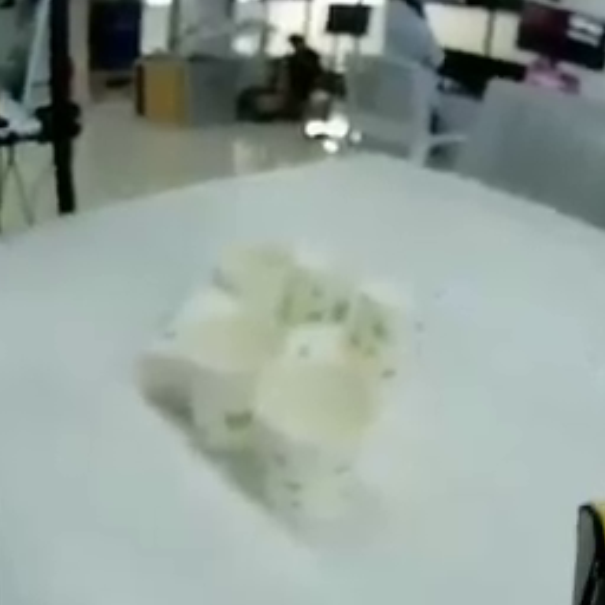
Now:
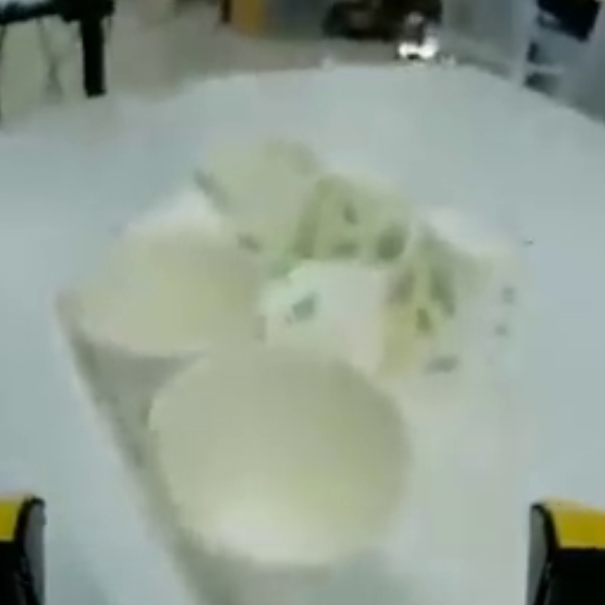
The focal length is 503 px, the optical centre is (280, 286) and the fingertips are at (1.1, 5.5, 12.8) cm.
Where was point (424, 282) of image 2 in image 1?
[368, 328]
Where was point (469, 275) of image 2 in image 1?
[397, 318]
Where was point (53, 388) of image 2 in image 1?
[145, 427]
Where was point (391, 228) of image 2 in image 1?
[342, 298]
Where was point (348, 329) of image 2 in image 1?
[330, 357]
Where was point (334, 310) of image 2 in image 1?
[319, 351]
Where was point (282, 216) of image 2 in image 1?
[272, 295]
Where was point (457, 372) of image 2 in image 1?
[396, 378]
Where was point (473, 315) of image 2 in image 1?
[401, 342]
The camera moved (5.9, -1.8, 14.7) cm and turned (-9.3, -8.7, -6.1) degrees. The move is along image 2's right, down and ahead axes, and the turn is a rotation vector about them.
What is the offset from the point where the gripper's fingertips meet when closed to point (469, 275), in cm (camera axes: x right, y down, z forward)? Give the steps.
In image 1: (397, 318)
Lens distortion: too large to triangulate
Depth ≈ 20.9 cm
Right of the camera ≈ 8.3 cm
Down from the camera ≈ -0.5 cm
Offset = (right, down, depth) − fingertips = (8.3, -0.5, 20.9) − (1.1, 5.5, 12.8) = (7.2, -6.0, 8.1) cm
Between the fingers? no
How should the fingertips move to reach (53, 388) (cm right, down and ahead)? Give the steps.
In image 1: (145, 427)
Lens distortion: large, but it has little effect on this depth
Corrected for the turn = (145, 427) rotated by (9.3, 8.7, 6.1) degrees = (218, 329)
Disparity in x = 218 − 53 = 165 px
Pixels from centre = 218 − 280 = -62 px
Depth = (focal length × move right − pixels from centre × move ahead) ÷ disparity = (503 × 5.9 − (-62) × 14.7) ÷ 165 = (2967.7 − (-911.4)) ÷ 165 = 3879.1 ÷ 165 = 23.5 cm
Right of the camera ≈ -11.6 cm
Down from the camera ≈ 5.2 cm
Offset = (right, down, depth) − fingertips = (-11.6, 5.2, 23.5) − (1.1, 5.5, 12.8) = (-12.7, -0.3, 10.7) cm
Between the fingers? no
